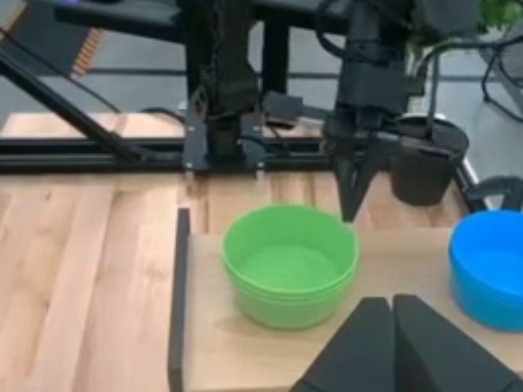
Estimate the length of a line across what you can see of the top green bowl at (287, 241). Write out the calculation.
True size ~ 12.1 cm
Opposite edges: (223, 251), (356, 251)
Size in the image = 356 - 223 = 133 px
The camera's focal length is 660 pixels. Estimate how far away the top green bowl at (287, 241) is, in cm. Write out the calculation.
Depth = focal length * true size / size in the image = 660 * 12.1 / 133 = 60.0 cm
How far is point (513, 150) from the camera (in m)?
2.720
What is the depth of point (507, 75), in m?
2.920
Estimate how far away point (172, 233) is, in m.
0.880
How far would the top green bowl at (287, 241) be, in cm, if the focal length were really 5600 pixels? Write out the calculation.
Depth = focal length * true size / size in the image = 5600 * 12.1 / 133 = 509.5 cm
